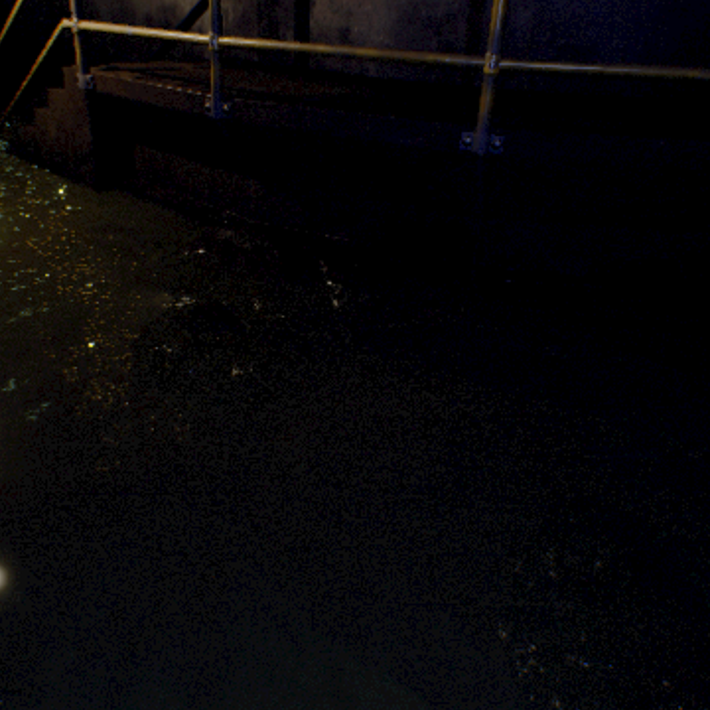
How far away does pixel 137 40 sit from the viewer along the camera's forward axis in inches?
210

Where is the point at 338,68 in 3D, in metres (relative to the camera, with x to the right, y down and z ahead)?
(-0.12, -1.97, 4.06)

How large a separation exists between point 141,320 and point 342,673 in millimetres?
1936

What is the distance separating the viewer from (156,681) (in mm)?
1555

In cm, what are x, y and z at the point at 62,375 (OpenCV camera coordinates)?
(-120, 7, 256)

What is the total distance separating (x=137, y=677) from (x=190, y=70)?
3.47 metres

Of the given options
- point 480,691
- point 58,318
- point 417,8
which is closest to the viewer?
point 480,691

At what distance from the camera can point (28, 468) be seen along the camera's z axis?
2100mm

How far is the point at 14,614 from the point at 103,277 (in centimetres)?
210

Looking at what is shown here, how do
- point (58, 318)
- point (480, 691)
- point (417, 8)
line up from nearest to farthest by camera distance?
point (480, 691), point (58, 318), point (417, 8)

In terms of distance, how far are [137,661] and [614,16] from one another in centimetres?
376

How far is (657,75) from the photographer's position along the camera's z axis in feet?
7.73

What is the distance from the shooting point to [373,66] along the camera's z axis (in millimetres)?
3877

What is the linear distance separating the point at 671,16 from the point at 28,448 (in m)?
3.84

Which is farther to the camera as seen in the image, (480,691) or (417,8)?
(417,8)

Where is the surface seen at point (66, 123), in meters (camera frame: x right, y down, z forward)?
(-1.91, -1.54, 3.90)

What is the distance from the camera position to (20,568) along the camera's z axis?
5.83ft

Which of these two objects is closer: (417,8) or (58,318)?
(58,318)

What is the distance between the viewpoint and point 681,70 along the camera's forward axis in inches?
92.1

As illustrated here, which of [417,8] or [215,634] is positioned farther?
[417,8]

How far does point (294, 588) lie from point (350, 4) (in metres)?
3.52

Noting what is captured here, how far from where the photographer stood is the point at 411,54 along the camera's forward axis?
246cm

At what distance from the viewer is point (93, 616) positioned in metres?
1.68
